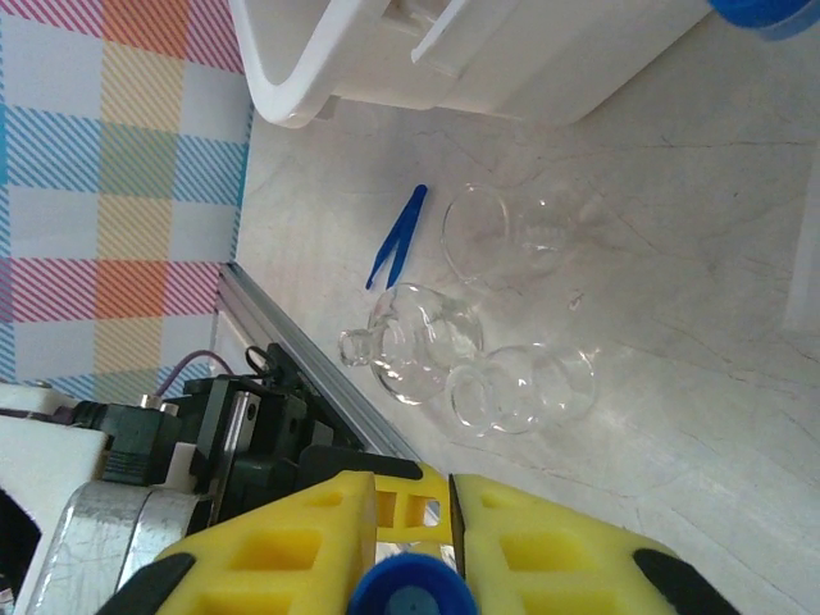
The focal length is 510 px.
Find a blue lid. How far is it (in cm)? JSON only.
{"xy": [408, 583], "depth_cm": 5.9}
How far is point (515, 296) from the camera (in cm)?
31.4
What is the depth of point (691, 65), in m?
0.229
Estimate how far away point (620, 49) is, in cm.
21.7
